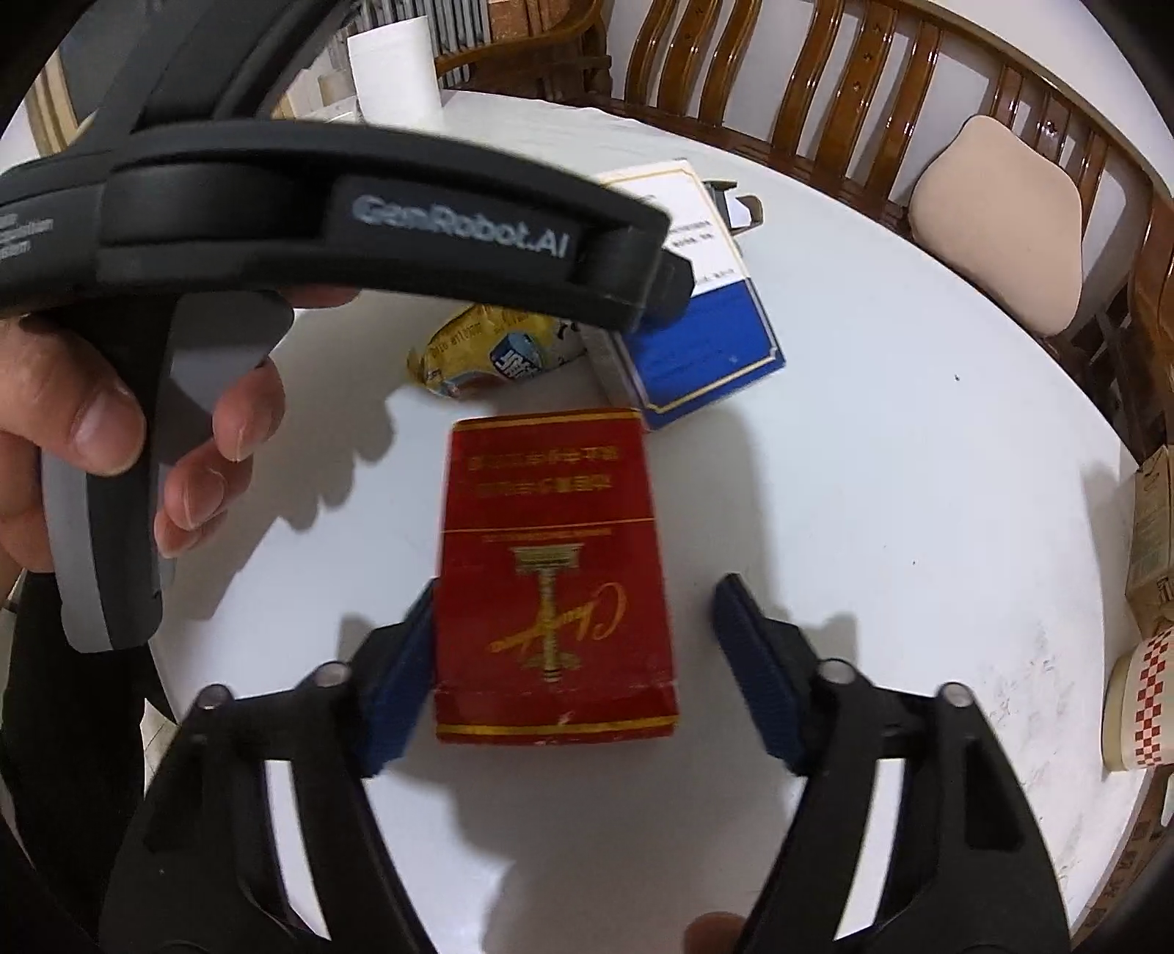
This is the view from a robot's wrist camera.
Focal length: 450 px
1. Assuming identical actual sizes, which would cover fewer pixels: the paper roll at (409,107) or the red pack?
the paper roll
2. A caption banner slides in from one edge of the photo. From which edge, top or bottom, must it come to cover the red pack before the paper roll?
bottom
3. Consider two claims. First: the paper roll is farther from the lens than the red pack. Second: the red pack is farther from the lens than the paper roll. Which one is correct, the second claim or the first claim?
the first claim
